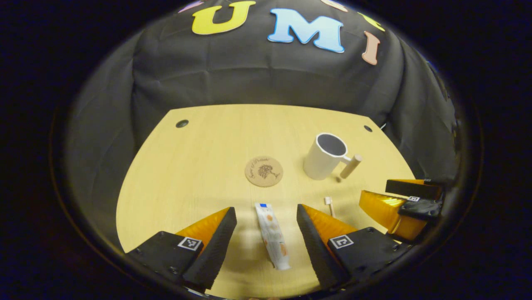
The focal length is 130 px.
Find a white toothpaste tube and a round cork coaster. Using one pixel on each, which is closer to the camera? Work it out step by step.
White toothpaste tube: at (272, 234), depth ≈ 21.3 cm
Round cork coaster: at (263, 172), depth ≈ 33.8 cm
Comparison: 21.3 < 33.8
Answer: white toothpaste tube
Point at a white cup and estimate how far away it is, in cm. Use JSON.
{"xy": [320, 153], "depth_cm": 27.0}
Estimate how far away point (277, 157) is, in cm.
38.3
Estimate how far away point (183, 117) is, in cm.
49.0
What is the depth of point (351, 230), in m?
0.071
